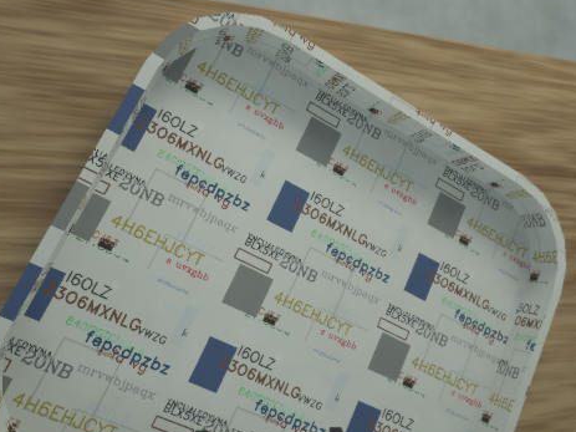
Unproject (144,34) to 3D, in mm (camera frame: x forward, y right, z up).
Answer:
(269, -69, 89)

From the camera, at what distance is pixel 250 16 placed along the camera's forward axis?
25.8cm

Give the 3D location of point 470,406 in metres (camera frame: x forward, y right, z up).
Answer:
(0.302, 0.103, -0.107)

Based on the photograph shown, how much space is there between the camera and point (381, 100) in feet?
0.90

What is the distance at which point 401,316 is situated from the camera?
29.4 centimetres

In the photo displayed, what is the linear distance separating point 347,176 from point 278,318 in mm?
83

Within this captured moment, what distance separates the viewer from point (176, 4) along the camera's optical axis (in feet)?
0.90

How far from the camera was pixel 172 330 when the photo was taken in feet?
0.86

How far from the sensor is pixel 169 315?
0.26 m

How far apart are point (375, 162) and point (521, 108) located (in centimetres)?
10.9

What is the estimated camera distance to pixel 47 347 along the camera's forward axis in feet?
0.81

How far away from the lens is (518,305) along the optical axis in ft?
1.03
